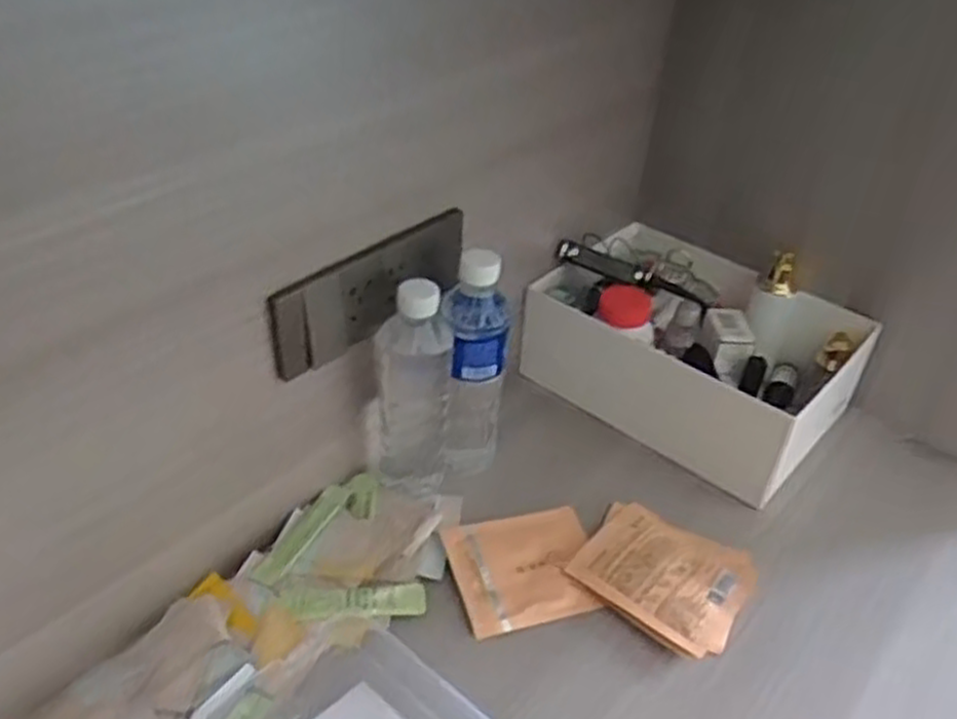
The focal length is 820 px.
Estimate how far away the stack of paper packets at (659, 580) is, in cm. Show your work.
Edge pixels: (583, 544), (734, 623)
True size ≈ 14.2 cm
Size in pixels = √((734 - 583)² + (623 - 544)²) = 170 px
Depth = focal length × true size / size in pixels = 820 × 14.2 / 170 = 68.5 cm
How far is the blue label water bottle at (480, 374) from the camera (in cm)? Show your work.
Edge pixels: (475, 247), (480, 472)
True size ≈ 20.0 cm
Size in pixels = √((480 - 475)² + (472 - 247)²) = 225 px
Depth = focal length × true size / size in pixels = 820 × 20.0 / 225 = 72.9 cm
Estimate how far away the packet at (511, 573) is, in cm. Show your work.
Edge pixels: (450, 573), (587, 539)
True size ≈ 11.8 cm
Size in pixels = √((587 - 450)² + (573 - 539)²) = 141 px
Depth = focal length × true size / size in pixels = 820 × 11.8 / 141 = 68.6 cm
